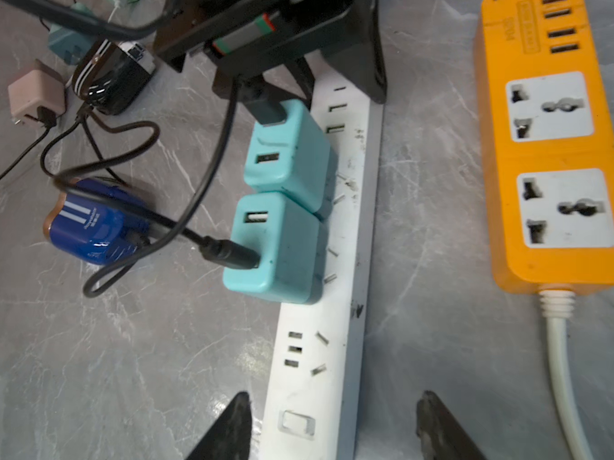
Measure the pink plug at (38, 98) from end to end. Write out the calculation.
True span ≈ 6.1 cm
Endpoints: (16, 121), (61, 76)
Span in pixels = √((61 - 16)² + (121 - 76)²) = 64 px
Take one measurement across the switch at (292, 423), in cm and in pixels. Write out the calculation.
True span ≈ 1.7 cm
Endpoints: (279, 419), (315, 430)
Span in pixels = √((315 - 279)² + (430 - 419)²) = 38 px
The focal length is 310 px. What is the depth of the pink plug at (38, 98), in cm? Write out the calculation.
Depth = focal length × true span / span in pixels = 310 × 6.1 / 64 = 29.5 cm
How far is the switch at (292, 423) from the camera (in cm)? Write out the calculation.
Depth = focal length × true span / span in pixels = 310 × 1.7 / 38 = 13.9 cm
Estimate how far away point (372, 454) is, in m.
0.155
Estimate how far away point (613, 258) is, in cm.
12.4
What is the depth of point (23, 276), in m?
0.266
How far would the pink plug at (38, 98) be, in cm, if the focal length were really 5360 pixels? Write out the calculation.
Depth = focal length × true span / span in pixels = 5360 × 6.1 / 64 = 510.9 cm
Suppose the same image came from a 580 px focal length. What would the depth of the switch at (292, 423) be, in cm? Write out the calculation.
Depth = focal length × true span / span in pixels = 580 × 1.7 / 38 = 25.9 cm
